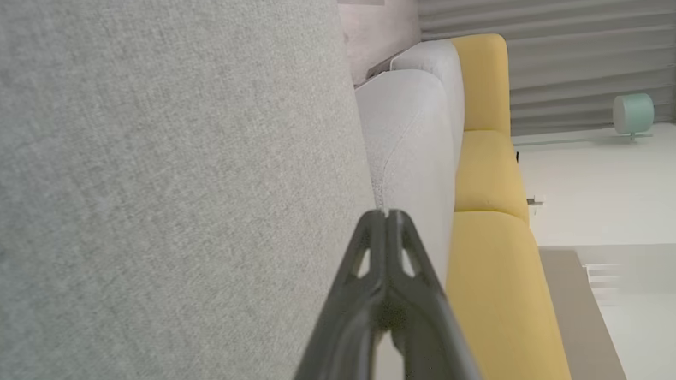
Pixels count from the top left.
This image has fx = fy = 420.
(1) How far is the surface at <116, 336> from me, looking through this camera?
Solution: It's roughly 0.132m from the lens.
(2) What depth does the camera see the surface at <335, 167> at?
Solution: Depth: 0.301m.
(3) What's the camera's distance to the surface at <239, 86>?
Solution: That's 0.193m.
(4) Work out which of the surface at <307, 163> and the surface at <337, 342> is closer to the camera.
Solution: Going with the surface at <337, 342>.
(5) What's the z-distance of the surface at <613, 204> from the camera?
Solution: About 2.125m from the camera.
